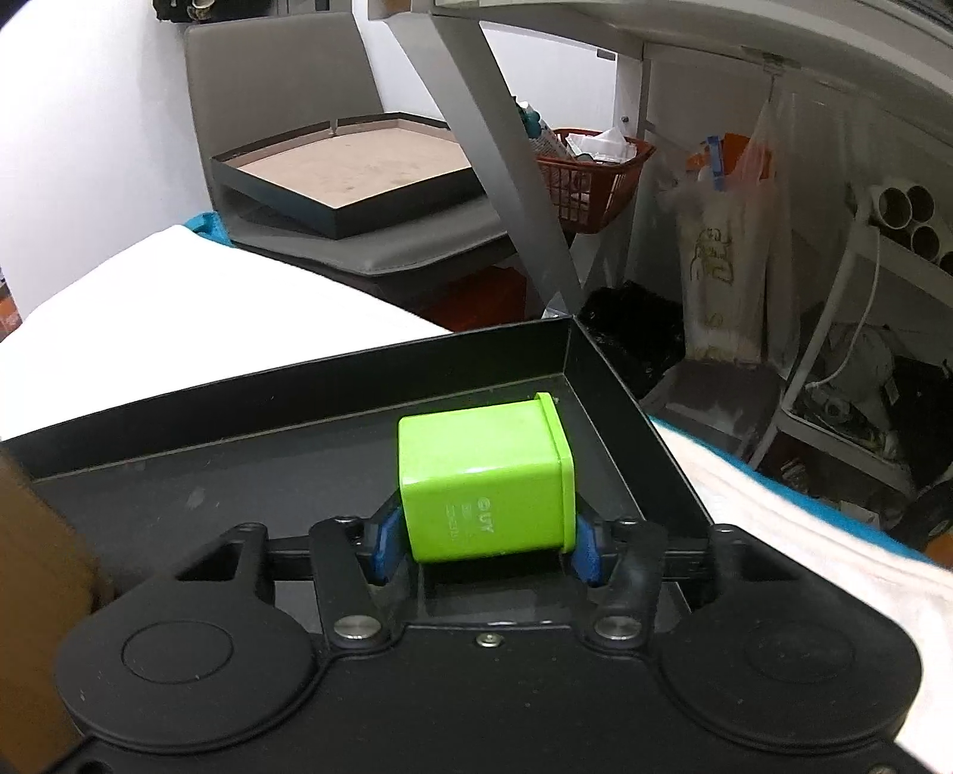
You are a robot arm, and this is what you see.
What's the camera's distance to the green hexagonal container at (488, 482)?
0.108m.
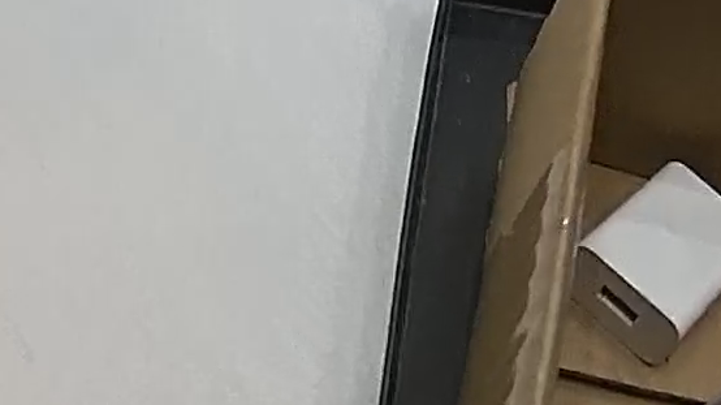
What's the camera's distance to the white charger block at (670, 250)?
0.251m.
